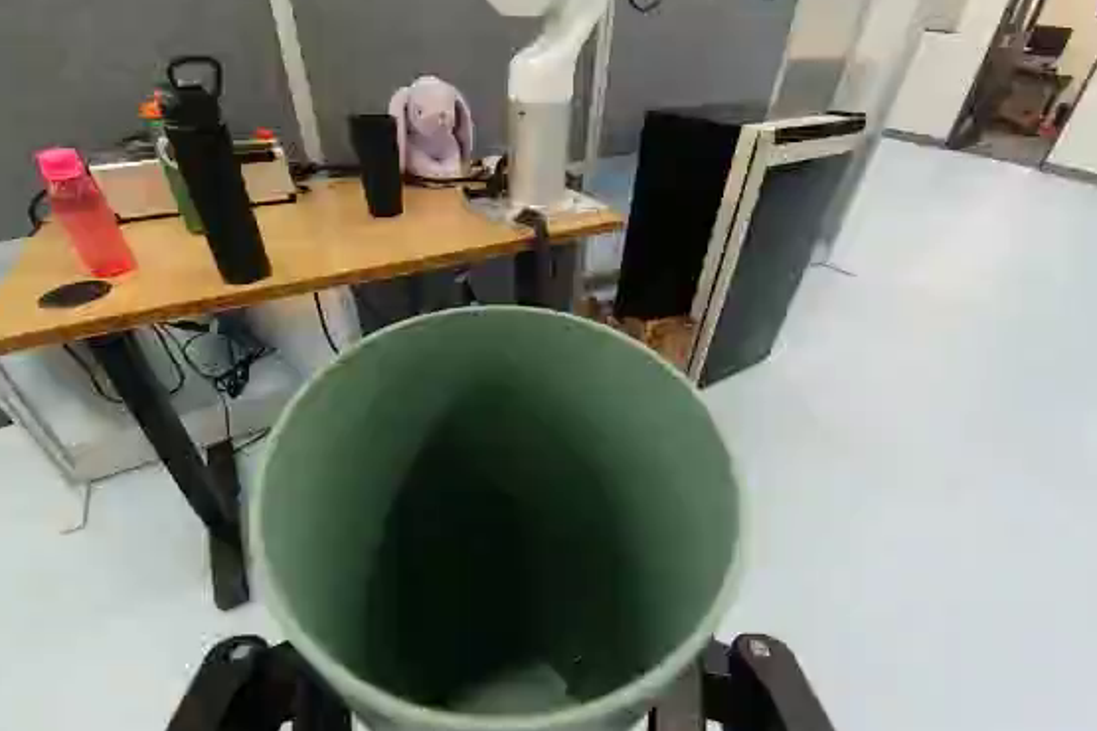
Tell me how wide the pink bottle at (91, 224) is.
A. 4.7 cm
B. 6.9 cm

B. 6.9 cm

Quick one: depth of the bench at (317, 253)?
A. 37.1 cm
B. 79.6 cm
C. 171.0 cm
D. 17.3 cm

B. 79.6 cm

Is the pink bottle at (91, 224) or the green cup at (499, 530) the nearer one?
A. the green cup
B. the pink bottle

A. the green cup

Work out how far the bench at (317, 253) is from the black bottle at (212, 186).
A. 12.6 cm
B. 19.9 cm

B. 19.9 cm

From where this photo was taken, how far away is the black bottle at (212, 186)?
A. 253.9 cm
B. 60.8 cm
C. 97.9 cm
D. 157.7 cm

B. 60.8 cm

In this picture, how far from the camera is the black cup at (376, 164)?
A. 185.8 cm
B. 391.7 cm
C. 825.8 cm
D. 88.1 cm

D. 88.1 cm

